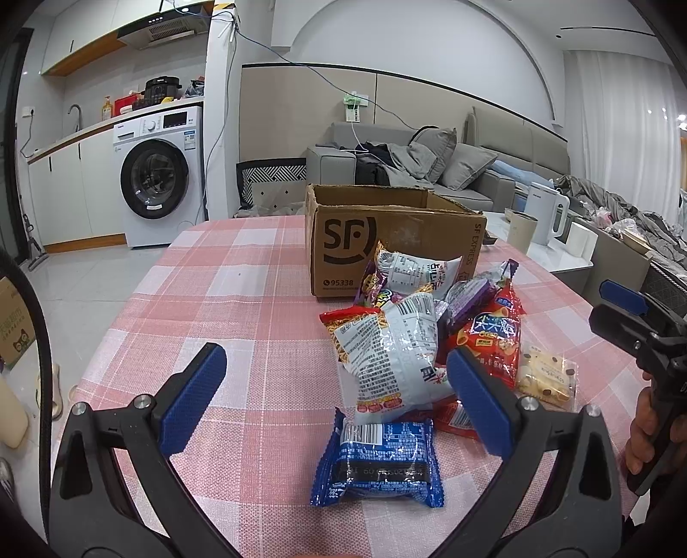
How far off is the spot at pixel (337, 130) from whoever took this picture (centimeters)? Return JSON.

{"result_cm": 218.0}

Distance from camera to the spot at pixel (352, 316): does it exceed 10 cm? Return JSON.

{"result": true}

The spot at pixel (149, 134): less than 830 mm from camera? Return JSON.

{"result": false}

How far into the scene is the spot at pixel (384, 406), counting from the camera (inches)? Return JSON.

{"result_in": 7.2}

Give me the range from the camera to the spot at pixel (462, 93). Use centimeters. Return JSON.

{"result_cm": 219.3}

